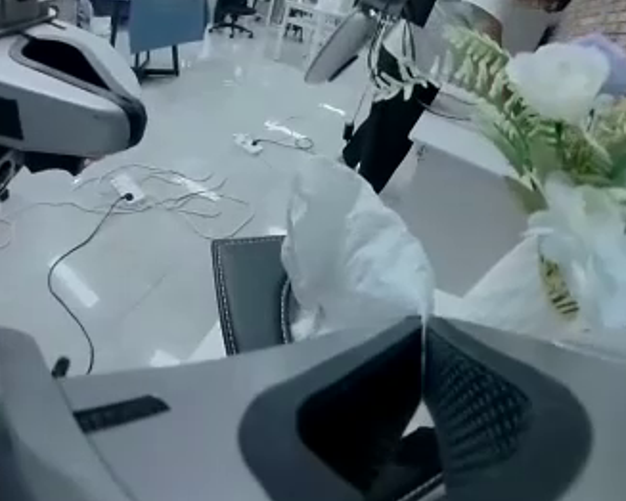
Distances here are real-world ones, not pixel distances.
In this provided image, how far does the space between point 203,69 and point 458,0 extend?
8.076ft

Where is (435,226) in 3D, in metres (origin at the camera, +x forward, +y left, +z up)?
(0.878, -0.388, 0.067)

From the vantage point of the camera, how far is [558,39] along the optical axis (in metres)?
1.012

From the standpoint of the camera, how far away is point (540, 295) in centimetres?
12.9

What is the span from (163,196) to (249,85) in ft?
4.795

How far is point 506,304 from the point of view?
147 millimetres

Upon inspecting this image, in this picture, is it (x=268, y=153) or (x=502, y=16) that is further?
(x=268, y=153)

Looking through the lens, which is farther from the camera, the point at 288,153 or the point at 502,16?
the point at 288,153

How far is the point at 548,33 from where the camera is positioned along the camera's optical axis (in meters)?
1.167

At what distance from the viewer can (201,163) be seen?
157.0 centimetres

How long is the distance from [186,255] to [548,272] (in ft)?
4.123

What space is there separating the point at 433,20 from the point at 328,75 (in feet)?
2.087

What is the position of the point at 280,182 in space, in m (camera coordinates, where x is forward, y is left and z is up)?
(1.563, 0.181, 0.351)

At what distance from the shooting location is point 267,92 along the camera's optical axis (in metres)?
2.248

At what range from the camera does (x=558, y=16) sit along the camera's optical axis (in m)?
1.056

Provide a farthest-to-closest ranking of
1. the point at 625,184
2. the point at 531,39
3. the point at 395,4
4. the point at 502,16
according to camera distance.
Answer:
1. the point at 531,39
2. the point at 395,4
3. the point at 502,16
4. the point at 625,184

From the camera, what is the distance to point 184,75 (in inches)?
89.09

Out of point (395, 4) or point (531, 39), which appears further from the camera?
point (531, 39)

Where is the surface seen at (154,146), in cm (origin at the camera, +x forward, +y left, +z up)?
(160.2, 92.8, 52.9)

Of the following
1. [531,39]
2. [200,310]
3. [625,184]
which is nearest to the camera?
[625,184]

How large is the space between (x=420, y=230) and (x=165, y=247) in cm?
99.0

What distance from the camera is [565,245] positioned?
0.315 ft

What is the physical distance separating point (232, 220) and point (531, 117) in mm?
1343
